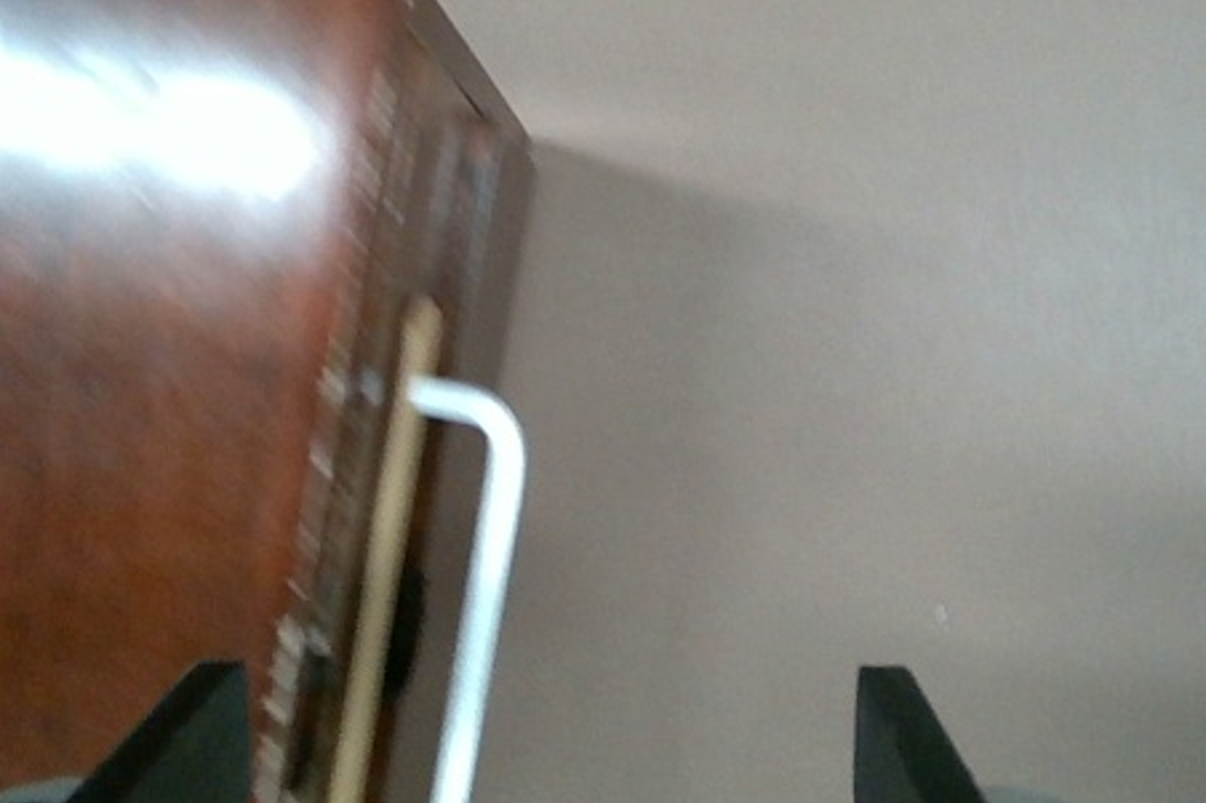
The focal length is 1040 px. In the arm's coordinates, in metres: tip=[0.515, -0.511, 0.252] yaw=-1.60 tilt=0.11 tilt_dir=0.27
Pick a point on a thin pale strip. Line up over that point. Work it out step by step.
Thin pale strip: at (382, 561)
Going straight down, the gripper lands at: (614, 492)
Error right in the picture: about -0.053 m
Error up in the picture: about 0.005 m, after correcting for the viewing angle (in raw pixels, the point is below the landing spot)
Picture right, in the arm's axes = (cos(yaw), sin(yaw)) = (cos(-1.60), sin(-1.60)) = (-0.029, -1.000)
Picture up, in the arm's axes = (-sin(yaw), cos(yaw)) = (1.000, -0.029)
Move = error right * picture right + error up * picture up = -0.053 * (-0.029, -1.000) + 0.005 * (1.000, -0.029) = (0.007, 0.053) m
Target = tip + move = (0.515, -0.511) + (0.007, 0.053) = (0.522, -0.458) m
Distance to move = sqrt(0.007^2 + 0.053^2) = 0.053 m
Lined up before the move (within 0.02 m)? 0.053 >= 0.02, so no
